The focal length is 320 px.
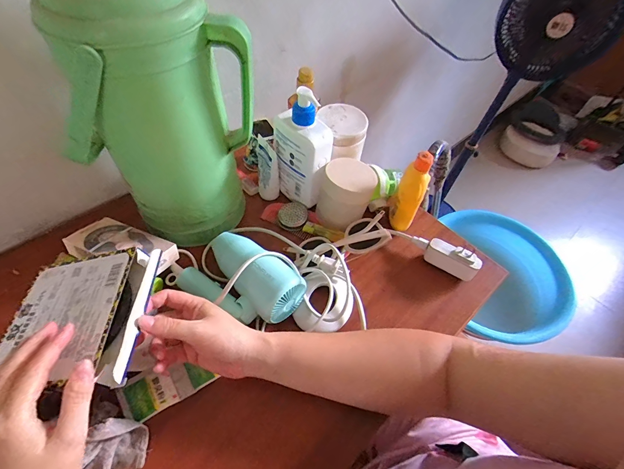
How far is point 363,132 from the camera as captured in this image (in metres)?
0.48

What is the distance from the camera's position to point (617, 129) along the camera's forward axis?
1873 millimetres

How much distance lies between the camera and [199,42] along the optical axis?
0.30 m

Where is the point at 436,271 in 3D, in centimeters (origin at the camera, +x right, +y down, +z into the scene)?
(18.9, 5.6, 48.5)

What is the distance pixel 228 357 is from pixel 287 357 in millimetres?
61

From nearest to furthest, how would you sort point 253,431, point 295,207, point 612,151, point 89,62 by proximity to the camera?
point 89,62, point 253,431, point 295,207, point 612,151

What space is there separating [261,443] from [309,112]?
41.2 cm

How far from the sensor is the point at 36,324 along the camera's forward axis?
33.1cm

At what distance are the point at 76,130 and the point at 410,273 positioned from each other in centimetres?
44.0

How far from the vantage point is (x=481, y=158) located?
1671 millimetres

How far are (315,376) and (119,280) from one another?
0.750 feet

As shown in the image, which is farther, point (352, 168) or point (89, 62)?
point (352, 168)

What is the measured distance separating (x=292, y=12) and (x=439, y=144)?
14.13 inches

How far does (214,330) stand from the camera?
325 millimetres

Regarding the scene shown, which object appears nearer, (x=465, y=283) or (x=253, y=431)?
(x=253, y=431)

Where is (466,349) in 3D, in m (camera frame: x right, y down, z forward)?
(0.160, 0.119, 0.330)

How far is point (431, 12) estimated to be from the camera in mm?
916

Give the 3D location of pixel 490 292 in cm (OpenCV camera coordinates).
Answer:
(26.5, 8.5, 47.3)

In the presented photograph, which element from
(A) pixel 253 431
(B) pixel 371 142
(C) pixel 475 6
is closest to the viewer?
(A) pixel 253 431

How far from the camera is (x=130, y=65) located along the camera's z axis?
0.884 feet

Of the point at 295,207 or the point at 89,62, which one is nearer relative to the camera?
the point at 89,62

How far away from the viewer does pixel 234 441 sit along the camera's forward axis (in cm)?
37.1

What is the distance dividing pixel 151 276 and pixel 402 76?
82.2 centimetres
